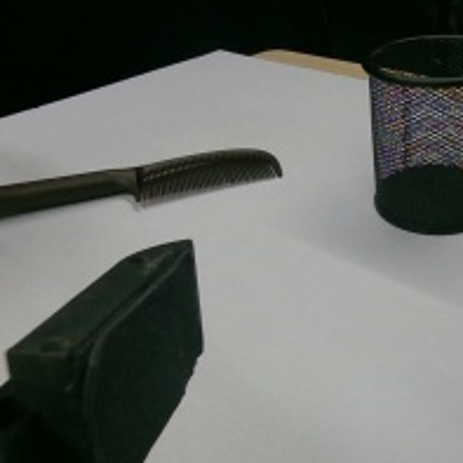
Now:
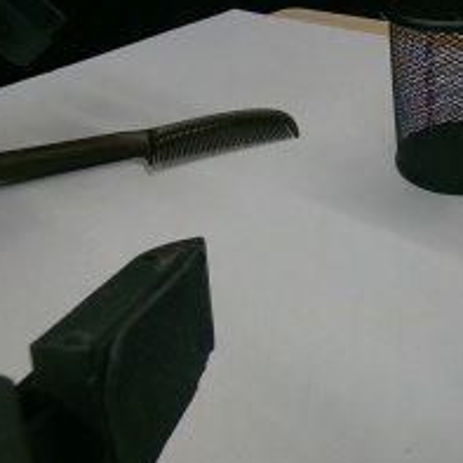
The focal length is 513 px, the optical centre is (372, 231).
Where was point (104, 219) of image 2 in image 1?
[91, 254]
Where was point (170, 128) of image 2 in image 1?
[158, 165]
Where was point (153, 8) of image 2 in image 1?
[138, 45]
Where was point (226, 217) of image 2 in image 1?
[212, 253]
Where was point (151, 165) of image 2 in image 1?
[138, 202]
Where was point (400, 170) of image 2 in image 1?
[378, 210]
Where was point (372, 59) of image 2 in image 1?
[351, 103]
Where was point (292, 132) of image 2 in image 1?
[276, 172]
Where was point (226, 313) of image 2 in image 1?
[212, 346]
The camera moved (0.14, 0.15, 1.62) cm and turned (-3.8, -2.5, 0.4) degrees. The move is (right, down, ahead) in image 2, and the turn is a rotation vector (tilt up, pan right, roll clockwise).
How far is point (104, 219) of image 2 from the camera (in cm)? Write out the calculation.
Match in image 1: (91, 254)
Lens distortion: small
Corrected for the turn = (91, 254) rotated by (3.8, 2.5, -0.4) degrees = (120, 222)
Parallax in x = 120 - 104 = 16 px
Pixels from centre = 120 - 372 = -252 px
Depth = (focal length · move right - pixels from centre · move ahead) / parallax = (513 · 0.14 - (-252) · 1.62) / 16 = (71.82 - (-408.24)) / 16 = 480.06 / 16 = 30.0 cm
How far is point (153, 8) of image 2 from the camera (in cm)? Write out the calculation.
Match in image 1: (138, 45)
Lens distortion: small
Corrected for the turn = (138, 45) rotated by (3.8, 2.5, -0.4) degrees = (157, 11)
Parallax in x = 157 - 153 = 4 px, too small to triangulate
Estimated depth ≈ 129.8 cm
